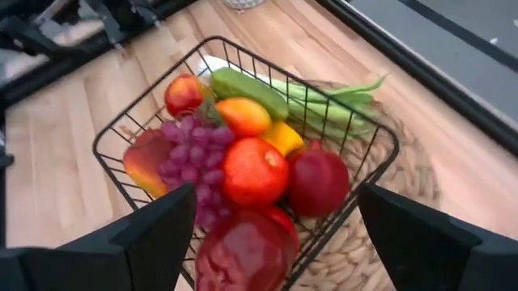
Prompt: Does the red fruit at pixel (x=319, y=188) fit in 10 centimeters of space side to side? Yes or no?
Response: Yes

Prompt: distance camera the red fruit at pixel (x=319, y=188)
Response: ~27.6 centimeters

